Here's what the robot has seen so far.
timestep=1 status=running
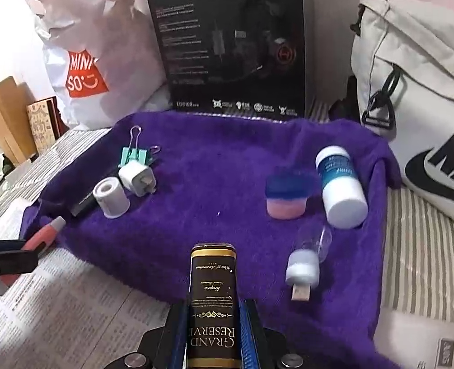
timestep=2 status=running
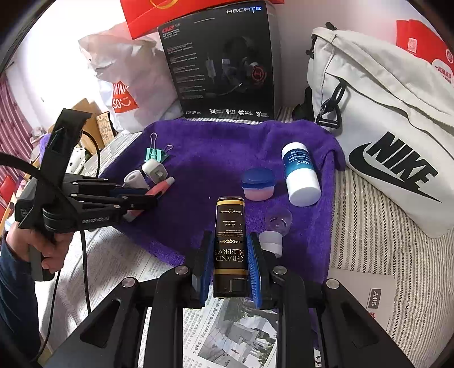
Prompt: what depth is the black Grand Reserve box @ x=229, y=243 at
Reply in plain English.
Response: Around 115 millimetres.

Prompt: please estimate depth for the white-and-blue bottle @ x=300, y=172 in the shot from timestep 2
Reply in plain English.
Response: The depth is 172 millimetres.

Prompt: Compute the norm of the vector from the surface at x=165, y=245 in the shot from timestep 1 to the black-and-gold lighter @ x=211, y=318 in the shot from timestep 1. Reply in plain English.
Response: Roughly 132 millimetres in a straight line.

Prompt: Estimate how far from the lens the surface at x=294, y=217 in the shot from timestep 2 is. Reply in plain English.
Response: The depth is 179 millimetres.

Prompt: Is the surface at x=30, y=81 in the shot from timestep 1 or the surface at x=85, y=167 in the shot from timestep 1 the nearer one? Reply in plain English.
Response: the surface at x=85, y=167 in the shot from timestep 1

